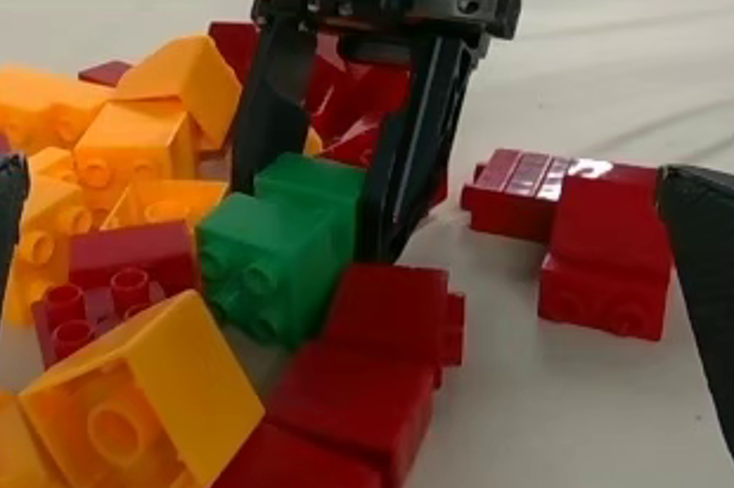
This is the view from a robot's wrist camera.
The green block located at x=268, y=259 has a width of 0.03 metres.
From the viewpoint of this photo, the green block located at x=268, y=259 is 0.23 metres away.
